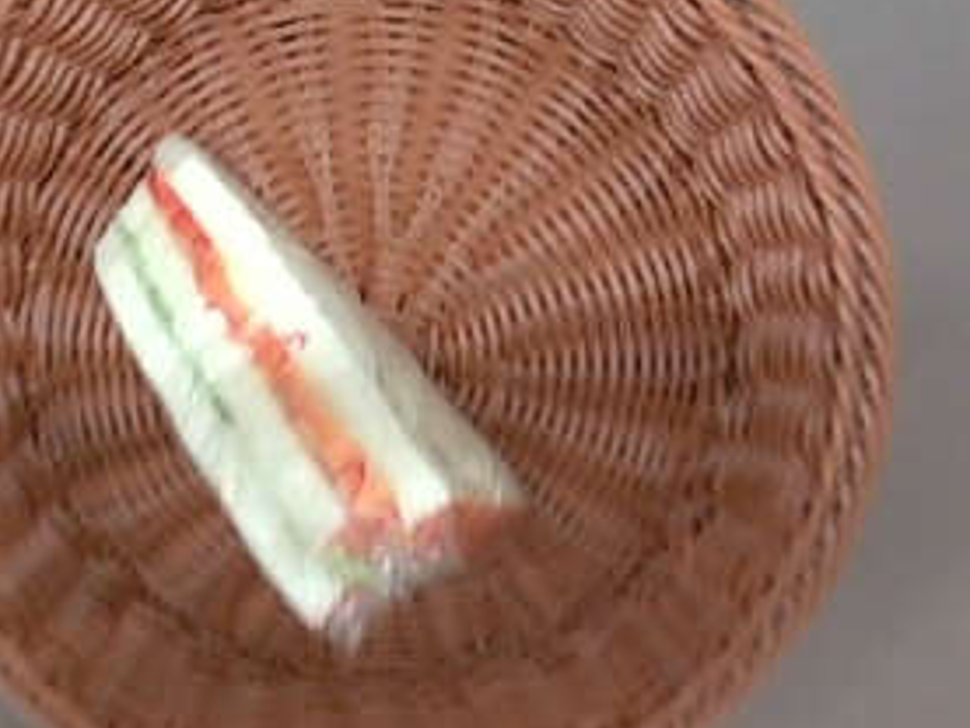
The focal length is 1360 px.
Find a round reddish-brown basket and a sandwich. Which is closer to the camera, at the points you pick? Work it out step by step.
Round reddish-brown basket: at (695, 204), depth: about 40.7 cm
Sandwich: at (295, 439), depth: about 33.3 cm
Depths: 33.3 < 40.7
Closer: sandwich
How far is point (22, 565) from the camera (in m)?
0.422
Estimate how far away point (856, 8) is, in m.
0.402
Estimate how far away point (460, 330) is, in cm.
41.6
